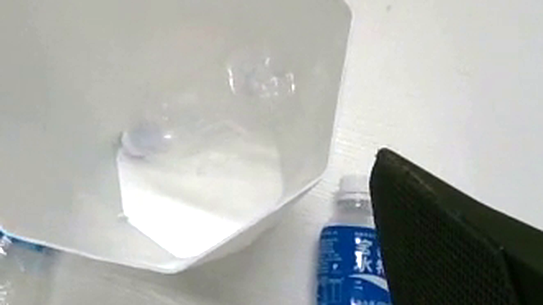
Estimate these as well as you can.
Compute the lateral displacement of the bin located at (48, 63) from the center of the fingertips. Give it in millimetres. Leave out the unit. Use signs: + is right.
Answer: -100
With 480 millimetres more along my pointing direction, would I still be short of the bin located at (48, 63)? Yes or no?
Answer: no
